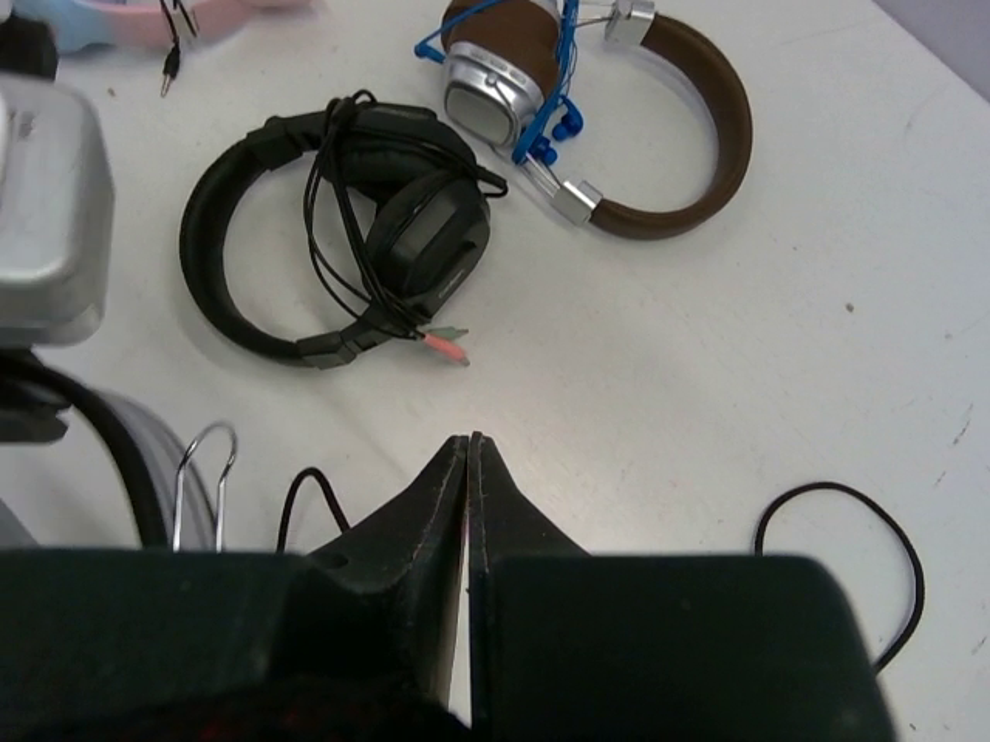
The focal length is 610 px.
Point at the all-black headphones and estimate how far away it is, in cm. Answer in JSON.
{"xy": [382, 150], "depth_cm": 33.0}
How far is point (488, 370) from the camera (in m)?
0.390
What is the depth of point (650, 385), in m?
0.396
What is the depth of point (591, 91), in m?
0.438
